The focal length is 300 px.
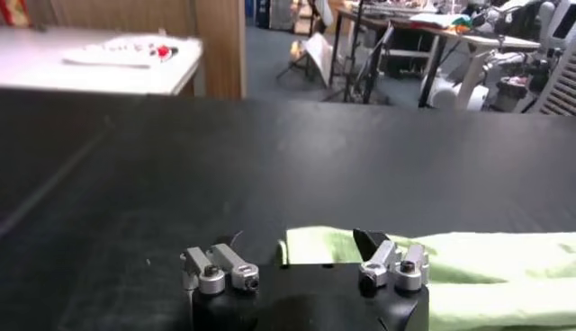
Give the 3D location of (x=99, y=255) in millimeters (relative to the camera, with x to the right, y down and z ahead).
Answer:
(-155, 73, 241)

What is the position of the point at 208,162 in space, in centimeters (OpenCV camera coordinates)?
(-10.0, -0.5, 37.1)

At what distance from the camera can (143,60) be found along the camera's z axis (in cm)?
69.2

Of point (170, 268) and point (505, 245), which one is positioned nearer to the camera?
point (170, 268)

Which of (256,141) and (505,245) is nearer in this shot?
(505,245)

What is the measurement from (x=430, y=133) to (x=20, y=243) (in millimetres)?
535

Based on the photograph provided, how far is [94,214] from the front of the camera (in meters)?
0.280

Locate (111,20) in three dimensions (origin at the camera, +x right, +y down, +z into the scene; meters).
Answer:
(-0.687, -0.567, 1.136)

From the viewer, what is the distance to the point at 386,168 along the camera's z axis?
391 millimetres

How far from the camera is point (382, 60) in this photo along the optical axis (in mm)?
3723

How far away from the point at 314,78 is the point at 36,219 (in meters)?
3.350

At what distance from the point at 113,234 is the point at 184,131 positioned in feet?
0.671

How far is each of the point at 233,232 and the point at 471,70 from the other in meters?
1.777

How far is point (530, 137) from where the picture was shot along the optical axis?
20.03 inches

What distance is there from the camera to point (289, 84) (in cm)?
319.3

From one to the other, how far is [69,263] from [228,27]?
877mm

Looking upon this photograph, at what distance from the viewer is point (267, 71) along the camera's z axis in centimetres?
351.4

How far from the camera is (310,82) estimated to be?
10.731 ft

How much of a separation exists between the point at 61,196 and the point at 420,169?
0.421 metres

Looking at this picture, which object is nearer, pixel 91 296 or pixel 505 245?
pixel 91 296

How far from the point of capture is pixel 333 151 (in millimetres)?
418

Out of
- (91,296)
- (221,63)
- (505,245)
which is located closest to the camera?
(91,296)

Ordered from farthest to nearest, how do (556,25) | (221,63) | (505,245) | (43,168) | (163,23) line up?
(556,25) → (163,23) → (221,63) → (43,168) → (505,245)
